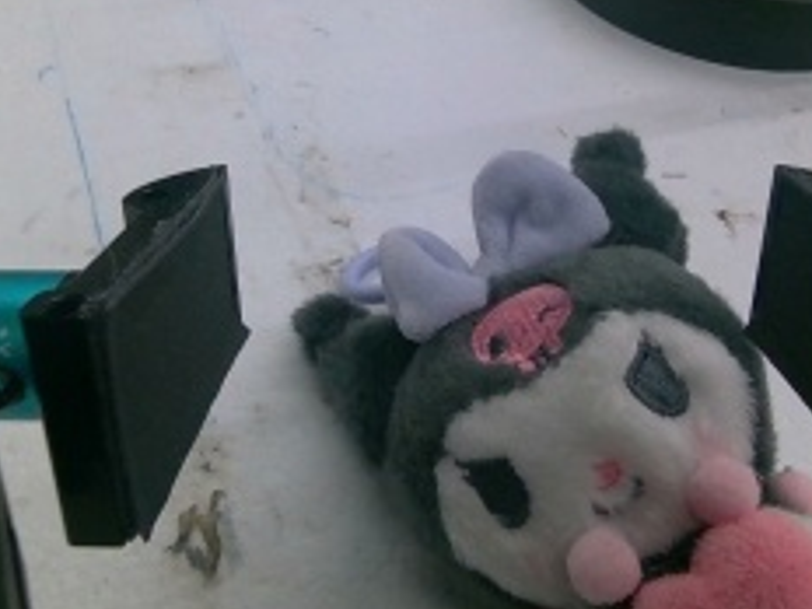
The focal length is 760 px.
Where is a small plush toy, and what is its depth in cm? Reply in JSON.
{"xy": [547, 386], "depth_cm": 12.2}
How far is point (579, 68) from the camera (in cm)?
28.3
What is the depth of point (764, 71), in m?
0.294
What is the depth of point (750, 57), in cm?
29.1
